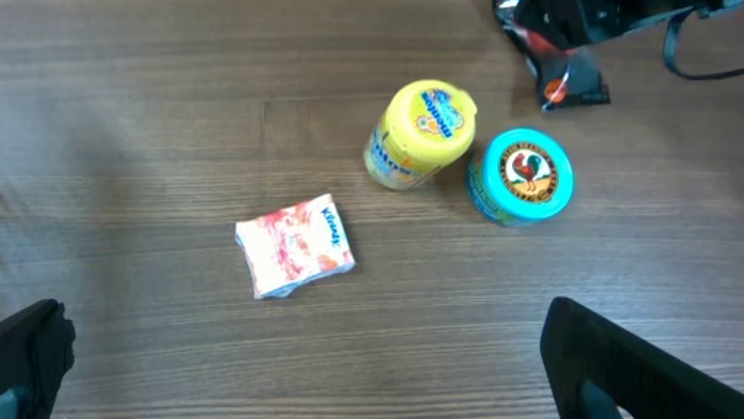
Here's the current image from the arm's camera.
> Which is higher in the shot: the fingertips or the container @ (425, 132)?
The container @ (425, 132).
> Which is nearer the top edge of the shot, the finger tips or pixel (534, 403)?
The finger tips.
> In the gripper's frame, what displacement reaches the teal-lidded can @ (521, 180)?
Right: 16.2 centimetres, down: 10.1 centimetres and forward: 24.3 centimetres.
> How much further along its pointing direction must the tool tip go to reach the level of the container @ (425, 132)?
20.0 centimetres.
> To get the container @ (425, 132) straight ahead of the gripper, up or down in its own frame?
Down.
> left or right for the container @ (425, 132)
Right.
